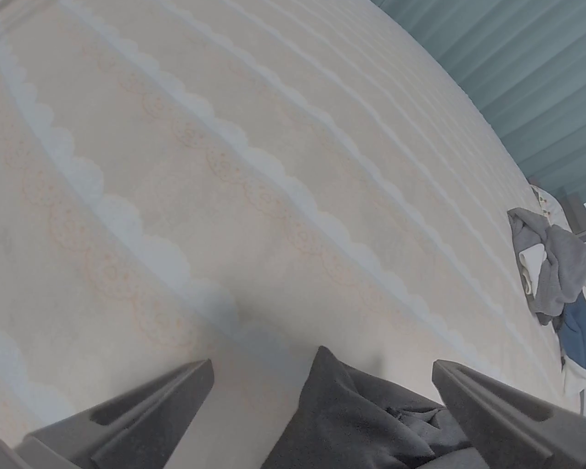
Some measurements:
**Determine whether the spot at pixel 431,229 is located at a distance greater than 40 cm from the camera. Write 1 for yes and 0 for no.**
0

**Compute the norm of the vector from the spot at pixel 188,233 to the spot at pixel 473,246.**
28.5 cm

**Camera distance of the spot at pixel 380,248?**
15.6 cm

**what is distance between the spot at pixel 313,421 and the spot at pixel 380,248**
11.3 cm

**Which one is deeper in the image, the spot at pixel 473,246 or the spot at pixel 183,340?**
the spot at pixel 473,246

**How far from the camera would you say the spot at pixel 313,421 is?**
9.1 cm

